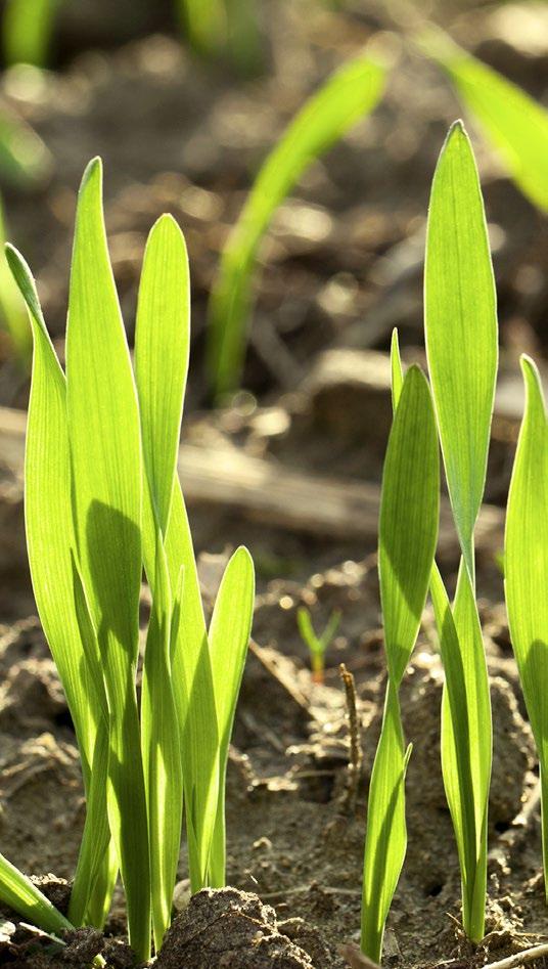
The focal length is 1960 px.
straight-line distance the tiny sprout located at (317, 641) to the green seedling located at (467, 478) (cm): 10.1
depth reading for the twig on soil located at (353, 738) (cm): 29.4
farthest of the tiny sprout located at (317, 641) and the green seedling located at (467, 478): tiny sprout
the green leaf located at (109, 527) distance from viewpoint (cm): 24.9
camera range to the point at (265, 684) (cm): 33.4
